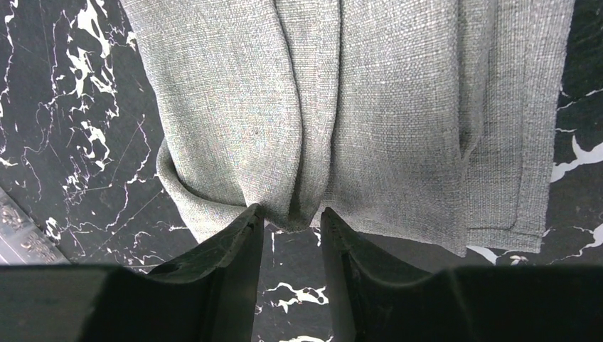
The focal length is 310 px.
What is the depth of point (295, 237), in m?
0.194
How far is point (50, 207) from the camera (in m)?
0.330
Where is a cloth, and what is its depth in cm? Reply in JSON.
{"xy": [365, 108], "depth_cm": 12.1}
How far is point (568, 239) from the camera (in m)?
0.127
